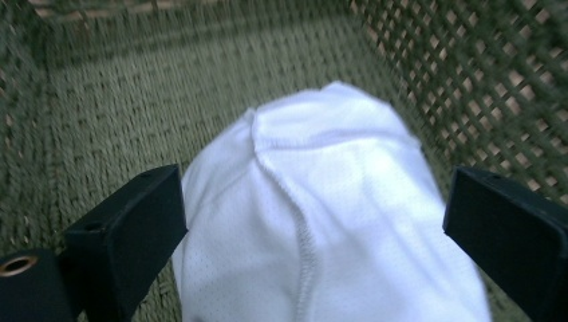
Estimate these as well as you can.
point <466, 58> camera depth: 17.0 cm.
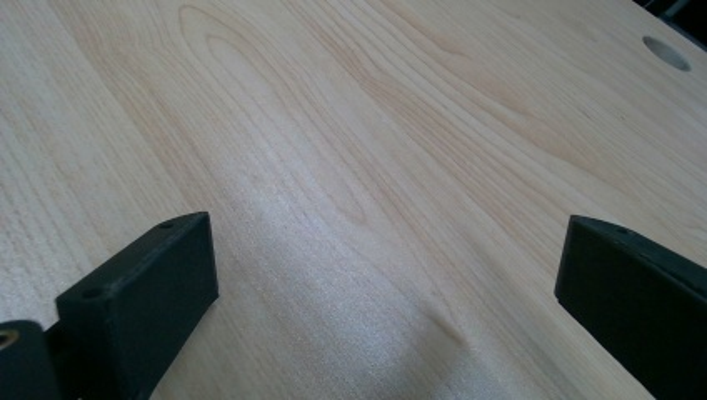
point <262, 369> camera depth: 9.0 cm.
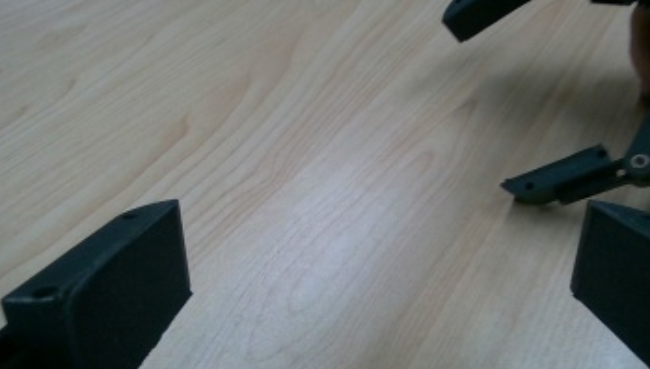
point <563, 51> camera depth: 24.9 cm.
